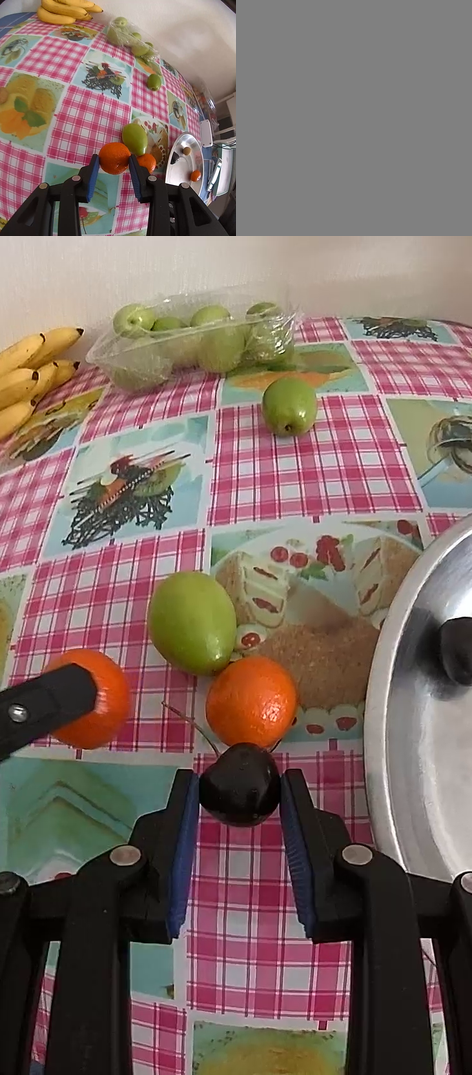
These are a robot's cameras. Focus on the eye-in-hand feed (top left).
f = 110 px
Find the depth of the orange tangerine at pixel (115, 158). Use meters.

about 0.111 m

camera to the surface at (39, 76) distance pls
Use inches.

about 5.9 in

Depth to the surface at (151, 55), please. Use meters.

about 0.282 m

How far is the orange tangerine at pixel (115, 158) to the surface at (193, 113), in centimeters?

about 42.2 cm

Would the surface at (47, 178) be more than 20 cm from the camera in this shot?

nope

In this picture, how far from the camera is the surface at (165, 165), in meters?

about 0.219 m

